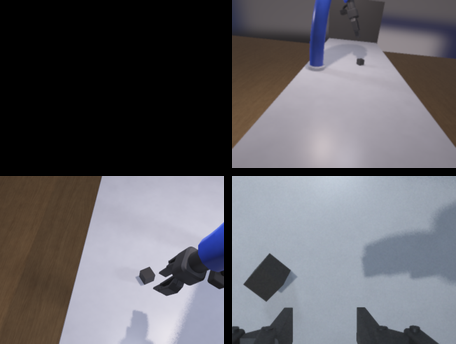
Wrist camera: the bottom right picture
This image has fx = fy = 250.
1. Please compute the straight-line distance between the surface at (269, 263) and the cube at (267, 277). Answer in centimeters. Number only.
2
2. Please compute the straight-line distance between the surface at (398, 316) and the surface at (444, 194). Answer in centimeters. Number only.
16
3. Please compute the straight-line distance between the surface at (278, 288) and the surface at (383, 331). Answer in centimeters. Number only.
19
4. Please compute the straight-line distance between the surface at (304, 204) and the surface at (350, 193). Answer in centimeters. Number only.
5
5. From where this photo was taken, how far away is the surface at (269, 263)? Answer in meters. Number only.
0.28
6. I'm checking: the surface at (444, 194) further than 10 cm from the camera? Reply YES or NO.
YES.
